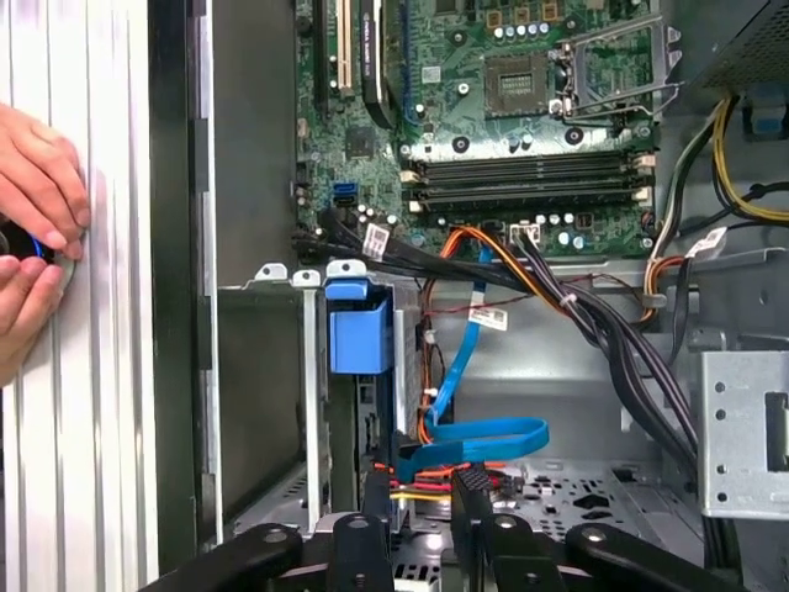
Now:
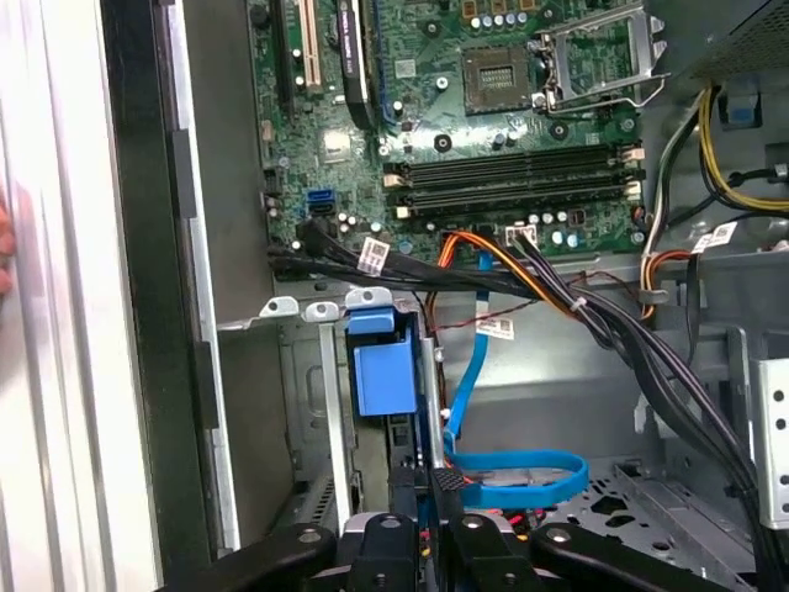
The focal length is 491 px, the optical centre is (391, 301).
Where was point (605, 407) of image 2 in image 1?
[606, 410]
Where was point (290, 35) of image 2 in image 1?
[329, 42]
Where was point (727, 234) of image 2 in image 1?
[716, 239]
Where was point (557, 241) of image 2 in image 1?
[564, 242]
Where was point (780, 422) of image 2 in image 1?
[721, 412]
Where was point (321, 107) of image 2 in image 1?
[352, 108]
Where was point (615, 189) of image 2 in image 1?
[622, 193]
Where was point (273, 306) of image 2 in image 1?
[266, 271]
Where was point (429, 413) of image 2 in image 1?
[396, 377]
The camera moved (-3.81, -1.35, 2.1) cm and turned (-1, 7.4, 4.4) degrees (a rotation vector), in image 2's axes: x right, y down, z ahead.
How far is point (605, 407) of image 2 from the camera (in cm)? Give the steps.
Match in image 1: (606, 410)
Lens distortion: small
With the camera's turn undone = (606, 410) rotated by (1, -7.4, -4.4) degrees = (540, 383)
Shift in x = 540 - 605 = -65 px
Pixels from centre = 540 - 391 = 149 px
Depth = (focal length · move right - pixels from centre · move ahead) / shift = (491 · (-3.81) - 149 · 2.1) / (-65) = (-1870.71 - 312.9) / (-65) = -2183.61 / (-65) = 33.6 cm
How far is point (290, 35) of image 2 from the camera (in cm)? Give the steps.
Match in image 1: (329, 42)
Lens distortion: small
With the camera's turn undone = (329, 42) rotated by (1, -7.4, -4.4) degrees = (241, 32)
Shift in x = 241 - 290 = -49 px
Pixels from centre = 241 - 391 = -150 px
Depth = (focal length · move right - pixels from centre · move ahead) / shift = (491 · (-3.81) - (-150) · 2.1) / (-49) = (-1870.71 - (-315)) / (-49) = -1555.71 / (-49) = 31.7 cm
